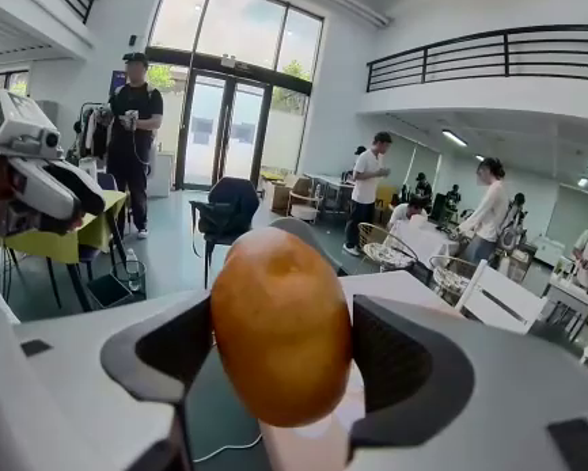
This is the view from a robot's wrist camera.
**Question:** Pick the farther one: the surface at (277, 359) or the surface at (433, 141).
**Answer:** the surface at (433, 141)

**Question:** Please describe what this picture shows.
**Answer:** A gripper holds a rounded orange object close to the camera in a bright, high-ceilinged room with tables, chairs and several people in the background.

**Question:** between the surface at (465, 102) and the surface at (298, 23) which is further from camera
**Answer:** the surface at (298, 23)

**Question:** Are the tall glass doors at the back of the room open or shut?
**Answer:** The tall glass doors appear to be shut.

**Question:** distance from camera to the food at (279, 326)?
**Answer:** 0.09 m

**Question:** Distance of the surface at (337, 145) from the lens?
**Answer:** 4.38 m

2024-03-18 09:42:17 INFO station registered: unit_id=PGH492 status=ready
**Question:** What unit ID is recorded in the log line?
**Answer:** The recorded unit ID is PGH492.

